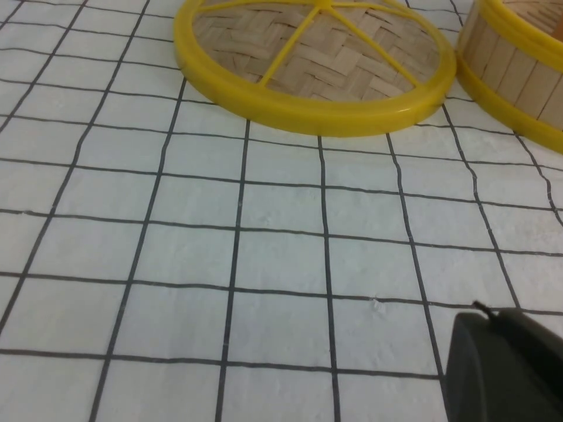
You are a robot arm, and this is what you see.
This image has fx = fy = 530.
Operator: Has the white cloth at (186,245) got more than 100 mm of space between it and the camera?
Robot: yep
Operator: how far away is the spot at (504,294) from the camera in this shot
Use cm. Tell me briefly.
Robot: Relative to the camera, the spot at (504,294) sits at a depth of 27.4 cm.
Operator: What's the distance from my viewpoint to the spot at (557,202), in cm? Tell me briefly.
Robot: The spot at (557,202) has a depth from the camera of 33.4 cm.
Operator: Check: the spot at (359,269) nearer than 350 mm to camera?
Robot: yep
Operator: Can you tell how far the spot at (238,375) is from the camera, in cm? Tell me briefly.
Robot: From the viewpoint of this photo, the spot at (238,375) is 22.4 cm away.
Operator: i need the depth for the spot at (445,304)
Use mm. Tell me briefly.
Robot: From the lens, the spot at (445,304) is about 265 mm away.
